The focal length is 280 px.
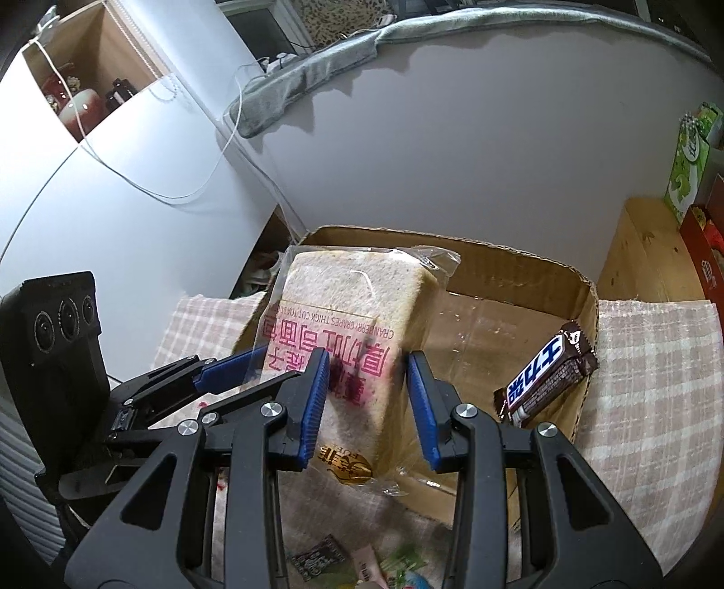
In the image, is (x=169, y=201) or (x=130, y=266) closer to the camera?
(x=130, y=266)

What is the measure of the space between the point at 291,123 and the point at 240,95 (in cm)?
15.9

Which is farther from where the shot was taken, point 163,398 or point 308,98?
point 308,98

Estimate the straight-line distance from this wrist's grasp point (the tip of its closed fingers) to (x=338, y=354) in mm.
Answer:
15

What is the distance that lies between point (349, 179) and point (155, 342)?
1.900 ft

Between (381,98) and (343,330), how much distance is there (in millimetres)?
512

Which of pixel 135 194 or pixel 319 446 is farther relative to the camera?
pixel 135 194

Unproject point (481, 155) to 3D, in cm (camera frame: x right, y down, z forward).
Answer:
(24.8, -27.5, 50.3)

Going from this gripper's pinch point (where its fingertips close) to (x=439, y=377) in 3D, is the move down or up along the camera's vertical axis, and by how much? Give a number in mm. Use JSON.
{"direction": "down", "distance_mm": 34}

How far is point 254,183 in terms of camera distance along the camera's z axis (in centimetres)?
70.0

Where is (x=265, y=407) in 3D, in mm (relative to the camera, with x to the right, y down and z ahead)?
(-30, 38, 77)

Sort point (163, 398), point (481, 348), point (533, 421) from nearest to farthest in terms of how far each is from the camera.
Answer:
point (163, 398) → point (533, 421) → point (481, 348)

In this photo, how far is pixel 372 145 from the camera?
0.556 metres

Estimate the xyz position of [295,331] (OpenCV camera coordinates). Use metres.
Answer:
(-0.034, 0.023, 0.137)

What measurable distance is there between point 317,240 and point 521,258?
0.193 metres

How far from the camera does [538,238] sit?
0.641m

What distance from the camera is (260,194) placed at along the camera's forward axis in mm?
723

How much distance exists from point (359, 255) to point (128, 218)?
1.764ft

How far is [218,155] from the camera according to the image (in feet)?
1.913

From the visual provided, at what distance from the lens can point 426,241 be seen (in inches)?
8.37

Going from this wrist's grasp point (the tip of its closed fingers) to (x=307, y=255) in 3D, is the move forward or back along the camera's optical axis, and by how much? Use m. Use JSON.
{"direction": "forward", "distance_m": 0.022}

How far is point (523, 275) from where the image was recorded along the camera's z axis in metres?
0.177

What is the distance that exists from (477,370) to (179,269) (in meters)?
0.584

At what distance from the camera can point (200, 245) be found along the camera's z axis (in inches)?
21.91

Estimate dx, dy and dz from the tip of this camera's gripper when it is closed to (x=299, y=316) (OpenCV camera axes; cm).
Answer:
(-3.3, -2.1, 0.9)

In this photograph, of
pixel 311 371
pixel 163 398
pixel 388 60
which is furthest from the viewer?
pixel 388 60

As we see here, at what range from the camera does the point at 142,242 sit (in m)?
0.424
